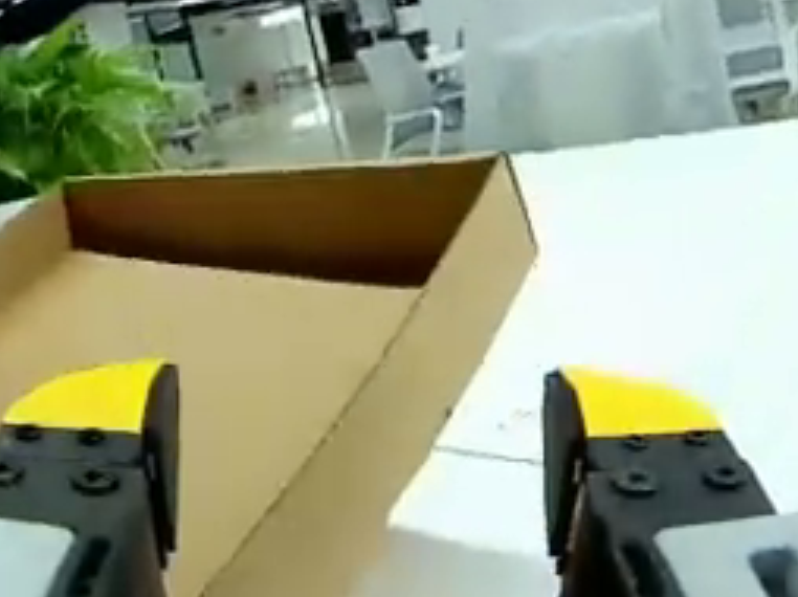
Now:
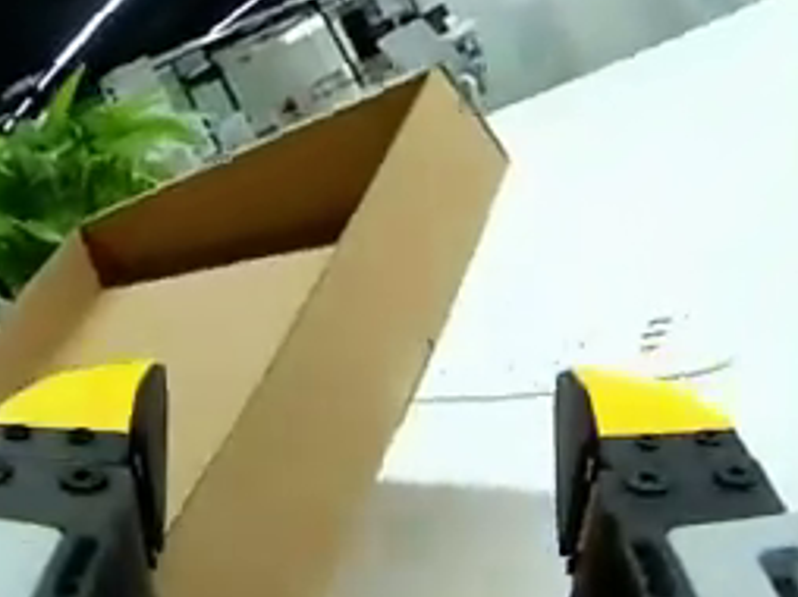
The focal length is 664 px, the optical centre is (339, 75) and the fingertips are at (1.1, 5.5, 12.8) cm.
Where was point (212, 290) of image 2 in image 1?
[209, 291]
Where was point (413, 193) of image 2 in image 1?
[459, 272]
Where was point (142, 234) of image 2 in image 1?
[132, 212]
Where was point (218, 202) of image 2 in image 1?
[225, 208]
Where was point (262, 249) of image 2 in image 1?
[266, 265]
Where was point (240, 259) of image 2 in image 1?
[242, 268]
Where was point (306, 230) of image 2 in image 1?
[313, 261]
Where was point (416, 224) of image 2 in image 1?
[454, 302]
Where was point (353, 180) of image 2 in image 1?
[386, 236]
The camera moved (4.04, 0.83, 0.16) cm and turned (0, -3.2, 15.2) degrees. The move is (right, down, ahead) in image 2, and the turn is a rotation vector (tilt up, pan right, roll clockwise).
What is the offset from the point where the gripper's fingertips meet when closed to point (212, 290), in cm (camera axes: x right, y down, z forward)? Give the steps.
Match in image 1: (209, 291)
Lens distortion: small
Without the rotation = (209, 291) rotated by (0, 3.2, -15.2) degrees = (307, 311)
Parallax in x = 307 - 212 = 95 px
Pixels from centre = 307 - 339 = -32 px
Depth = (focal length × move right - pixels from centre × move ahead) / parallax = (664 × 4.04 - (-32) × 0.16) / 95 = (2682.56 - (-5.12)) / 95 = 2687.68 / 95 = 28.3 cm
Right of the camera ≈ -5.7 cm
Down from the camera ≈ 9.7 cm
From the fingertips = (right, down, depth) - fingertips = (-5.7, 9.7, 28.3) - (1.1, 5.5, 12.8) = (-6.8, 4.2, 15.5) cm
If I closed now, would that point be between the fingertips? no
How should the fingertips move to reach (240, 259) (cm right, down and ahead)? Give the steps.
Match in image 1: (242, 268)
Lens distortion: small
Without the rotation = (242, 268) rotated by (0, 3.2, -15.2) degrees = (333, 281)
Parallax in x = 333 - 240 = 93 px
Pixels from centre = 333 - 339 = -6 px
Depth = (focal length × move right - pixels from centre × move ahead) / parallax = (664 × 4.04 - (-6) × 0.16) / 93 = (2682.56 - (-0.96)) / 93 = 2683.52 / 93 = 28.9 cm
Right of the camera ≈ -4.5 cm
Down from the camera ≈ 8.3 cm
From the fingertips = (right, down, depth) - fingertips = (-4.5, 8.3, 28.9) - (1.1, 5.5, 12.8) = (-5.6, 2.8, 16.1) cm
If I closed now, would that point be between the fingertips? no
